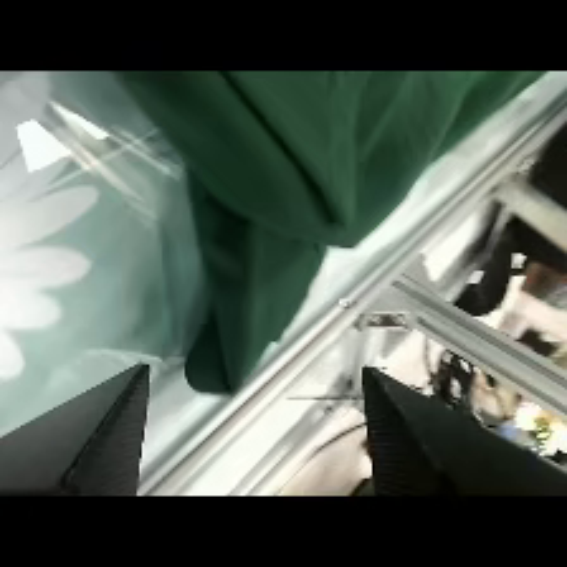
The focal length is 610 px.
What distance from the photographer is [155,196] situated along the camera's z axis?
0.21 meters

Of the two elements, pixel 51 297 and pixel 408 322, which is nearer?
pixel 51 297

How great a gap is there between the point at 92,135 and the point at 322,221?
8.1 centimetres

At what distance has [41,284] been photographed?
18.9 centimetres

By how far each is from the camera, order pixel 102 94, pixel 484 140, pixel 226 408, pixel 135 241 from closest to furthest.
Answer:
pixel 102 94 → pixel 135 241 → pixel 226 408 → pixel 484 140

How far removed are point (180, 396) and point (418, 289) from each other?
0.19 m

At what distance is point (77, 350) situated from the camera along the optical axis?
0.22 m

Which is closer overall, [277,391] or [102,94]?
[102,94]

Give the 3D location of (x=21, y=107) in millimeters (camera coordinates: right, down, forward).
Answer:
(-61, -47, 153)

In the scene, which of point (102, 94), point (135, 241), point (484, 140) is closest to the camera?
point (102, 94)

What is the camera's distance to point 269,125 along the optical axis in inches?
7.11

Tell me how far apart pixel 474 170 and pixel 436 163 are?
9.2cm

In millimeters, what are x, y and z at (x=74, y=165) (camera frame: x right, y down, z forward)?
(-55, -37, 175)

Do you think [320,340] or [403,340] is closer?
[320,340]

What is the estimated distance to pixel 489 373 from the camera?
1.251 feet

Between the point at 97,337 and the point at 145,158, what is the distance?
7.1 cm

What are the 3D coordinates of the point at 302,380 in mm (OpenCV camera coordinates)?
(27, 61, 424)

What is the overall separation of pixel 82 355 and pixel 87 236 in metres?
0.05

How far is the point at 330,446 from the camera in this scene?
52.6 cm

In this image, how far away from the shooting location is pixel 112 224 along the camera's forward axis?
0.20 metres

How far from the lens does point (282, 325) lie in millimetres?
284

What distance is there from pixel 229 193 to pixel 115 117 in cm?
4.1

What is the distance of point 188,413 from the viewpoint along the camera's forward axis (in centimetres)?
31.4
